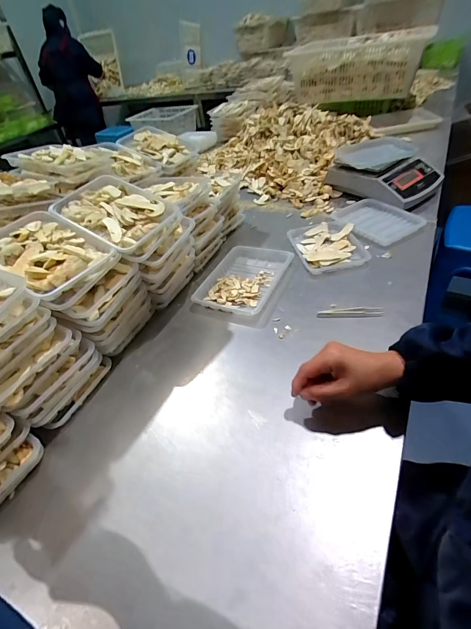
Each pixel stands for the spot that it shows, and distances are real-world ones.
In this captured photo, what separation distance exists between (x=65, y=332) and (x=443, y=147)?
1.33 metres

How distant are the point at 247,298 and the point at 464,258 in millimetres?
907

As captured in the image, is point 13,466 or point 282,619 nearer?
point 282,619

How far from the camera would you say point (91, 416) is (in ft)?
1.65

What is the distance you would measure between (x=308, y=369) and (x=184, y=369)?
22.9 centimetres

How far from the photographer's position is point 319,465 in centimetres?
40.2

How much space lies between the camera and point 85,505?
405 millimetres

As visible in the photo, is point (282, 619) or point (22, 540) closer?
point (282, 619)

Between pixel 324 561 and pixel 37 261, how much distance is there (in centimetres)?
51.3

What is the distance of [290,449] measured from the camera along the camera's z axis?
419 mm

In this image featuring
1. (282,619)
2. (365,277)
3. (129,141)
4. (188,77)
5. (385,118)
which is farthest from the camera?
(188,77)

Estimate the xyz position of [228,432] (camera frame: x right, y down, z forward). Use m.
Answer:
(-0.010, 0.163, 0.450)

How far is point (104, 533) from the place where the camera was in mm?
376

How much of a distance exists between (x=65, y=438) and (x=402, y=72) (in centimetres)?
159.3

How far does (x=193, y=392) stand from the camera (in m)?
0.50

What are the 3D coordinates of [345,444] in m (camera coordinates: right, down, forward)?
(0.141, 0.166, 0.417)

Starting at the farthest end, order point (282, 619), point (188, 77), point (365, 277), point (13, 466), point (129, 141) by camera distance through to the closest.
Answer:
point (188, 77)
point (129, 141)
point (365, 277)
point (13, 466)
point (282, 619)

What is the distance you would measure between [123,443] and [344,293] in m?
0.46

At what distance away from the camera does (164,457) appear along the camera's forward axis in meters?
0.43

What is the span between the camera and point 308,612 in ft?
1.00

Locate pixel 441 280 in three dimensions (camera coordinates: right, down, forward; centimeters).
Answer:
(72.9, -11.9, 114.8)

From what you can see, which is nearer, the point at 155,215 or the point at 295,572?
the point at 295,572

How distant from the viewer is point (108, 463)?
44.4cm
